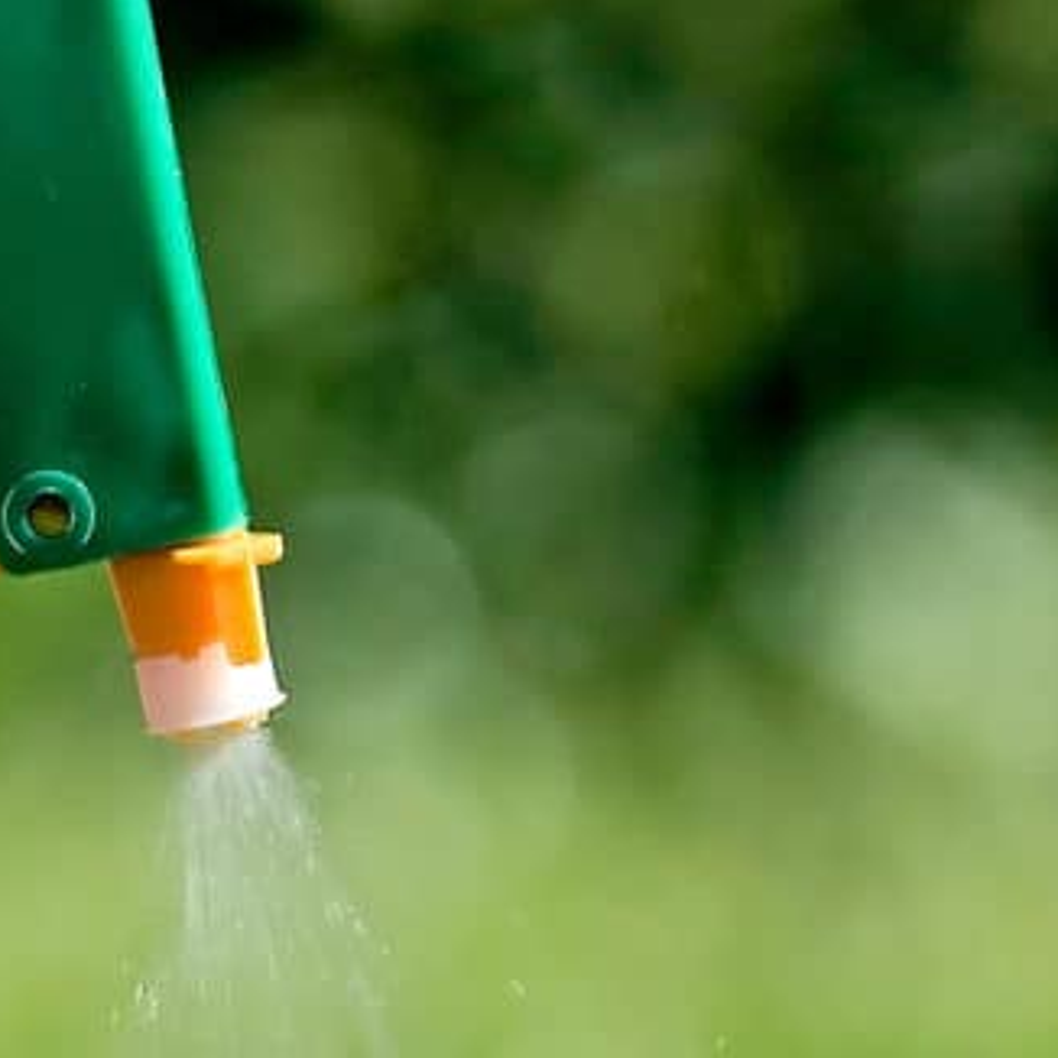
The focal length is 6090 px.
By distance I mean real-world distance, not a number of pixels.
Q: I want to know how far the spot at x=141, y=150 is from the spot at x=225, y=582. No need to be exact.
A: About 3 cm.
Q: What is the depth value of the spray bottle nozzle at x=199, y=634? No need to be exact.
A: About 43 cm.
Q: Estimate the camera's range to the spot at x=43, y=69. No need to be exact.
A: About 43 cm.
Q: Is the spot at x=225, y=582 at less than 20 cm from the camera?
A: No.
Q: need distance the spot at x=43, y=69 to the spray bottle nozzle at x=199, y=634
No need to be exact.
A: About 4 cm.
Q: Compute the depth of the spot at x=215, y=676 in camera coordinates. No need to be exact.
A: About 43 cm.
Q: What distance separates the spot at x=141, y=150 from the camera? No need to be exact.
A: About 43 cm.
